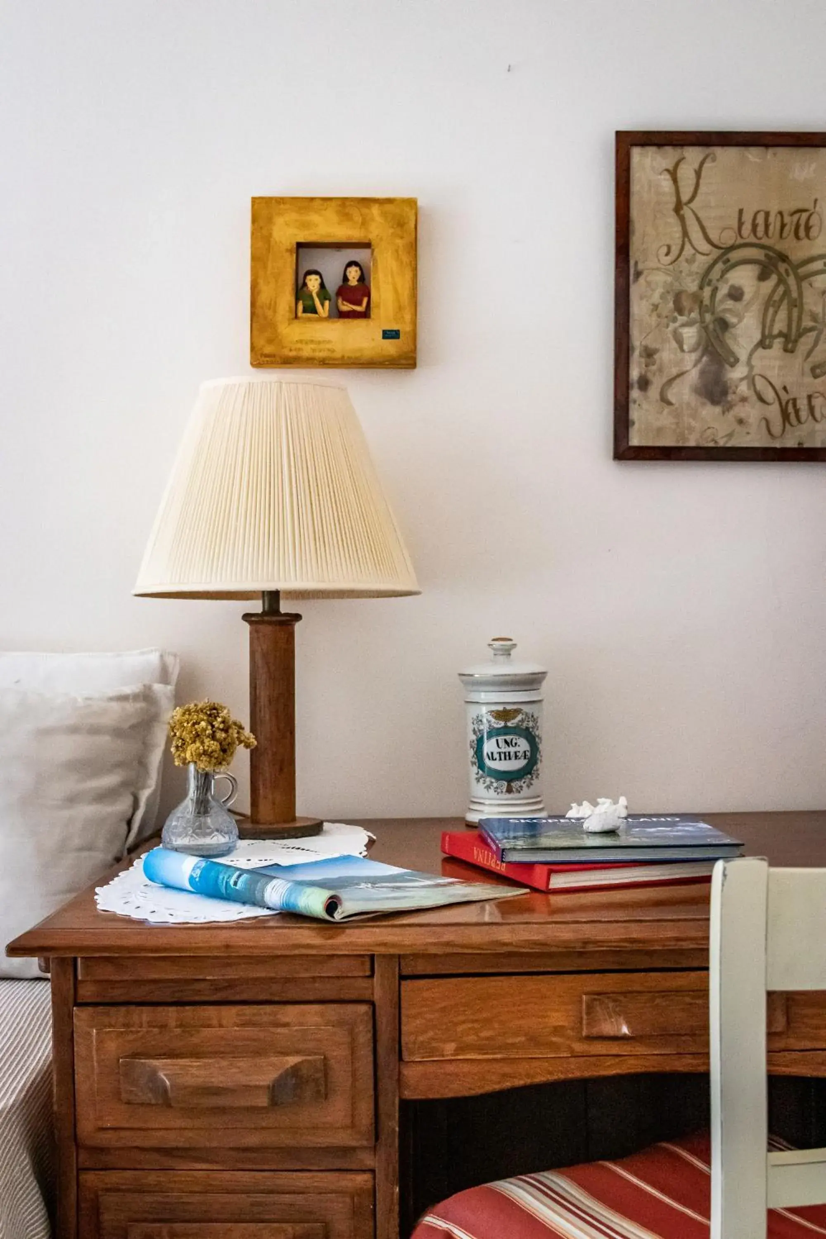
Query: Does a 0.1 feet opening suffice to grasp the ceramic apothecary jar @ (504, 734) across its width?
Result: No.
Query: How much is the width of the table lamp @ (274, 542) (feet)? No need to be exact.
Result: 1 foot.
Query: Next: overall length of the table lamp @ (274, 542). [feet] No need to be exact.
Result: 2 feet.
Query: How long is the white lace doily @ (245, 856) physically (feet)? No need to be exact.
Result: 1 foot.
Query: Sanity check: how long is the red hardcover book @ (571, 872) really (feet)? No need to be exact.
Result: 1 foot.
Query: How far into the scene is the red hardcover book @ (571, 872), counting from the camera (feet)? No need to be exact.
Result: 6 feet.
